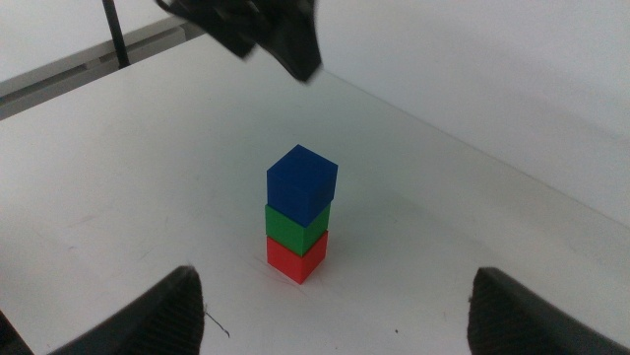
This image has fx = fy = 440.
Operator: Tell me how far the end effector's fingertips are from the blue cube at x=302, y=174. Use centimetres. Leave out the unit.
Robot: 31.1
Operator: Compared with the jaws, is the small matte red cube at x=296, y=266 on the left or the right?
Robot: left
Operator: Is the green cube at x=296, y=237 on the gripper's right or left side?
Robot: left
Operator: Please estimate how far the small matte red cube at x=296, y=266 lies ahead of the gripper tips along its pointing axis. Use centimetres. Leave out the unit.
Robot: 32.8
